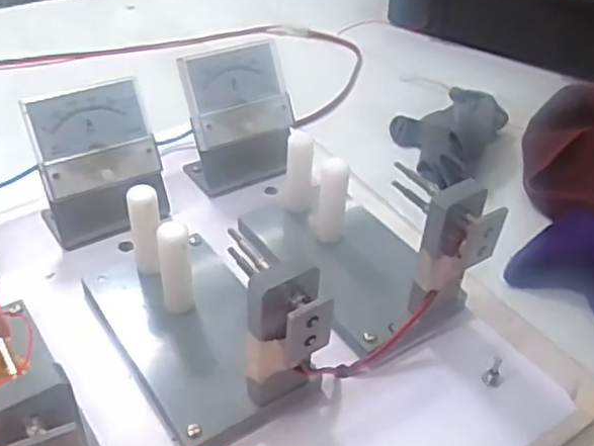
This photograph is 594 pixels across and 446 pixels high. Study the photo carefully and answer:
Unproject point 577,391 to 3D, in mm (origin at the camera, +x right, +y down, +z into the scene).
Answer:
(136, 82, 323)

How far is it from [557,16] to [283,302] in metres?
0.544

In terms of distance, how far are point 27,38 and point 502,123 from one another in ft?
1.656

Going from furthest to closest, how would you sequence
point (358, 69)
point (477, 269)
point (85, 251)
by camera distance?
point (358, 69) → point (477, 269) → point (85, 251)

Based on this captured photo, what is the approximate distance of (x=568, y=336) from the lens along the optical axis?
440 mm

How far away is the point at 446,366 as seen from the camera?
330 mm

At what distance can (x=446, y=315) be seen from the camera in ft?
1.153

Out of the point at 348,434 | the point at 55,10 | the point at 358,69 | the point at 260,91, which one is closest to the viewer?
the point at 348,434

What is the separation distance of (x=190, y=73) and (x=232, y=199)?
0.269 feet

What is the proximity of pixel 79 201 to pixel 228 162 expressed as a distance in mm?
94

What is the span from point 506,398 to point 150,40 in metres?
0.567

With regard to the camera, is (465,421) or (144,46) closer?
(465,421)

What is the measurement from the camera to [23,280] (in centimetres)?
35.6

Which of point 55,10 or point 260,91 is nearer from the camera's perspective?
point 260,91

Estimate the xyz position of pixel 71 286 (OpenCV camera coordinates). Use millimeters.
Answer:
(-119, 34, 355)

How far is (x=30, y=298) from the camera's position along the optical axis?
0.345m

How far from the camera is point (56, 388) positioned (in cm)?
21.4

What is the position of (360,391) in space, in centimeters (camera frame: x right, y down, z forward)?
(3.0, 8.0, 31.6)

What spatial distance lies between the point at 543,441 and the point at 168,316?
187 mm

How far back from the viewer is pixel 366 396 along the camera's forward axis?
1.029 ft

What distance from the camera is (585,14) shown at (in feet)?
2.197

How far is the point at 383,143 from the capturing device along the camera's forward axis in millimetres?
616

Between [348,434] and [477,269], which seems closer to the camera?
[348,434]
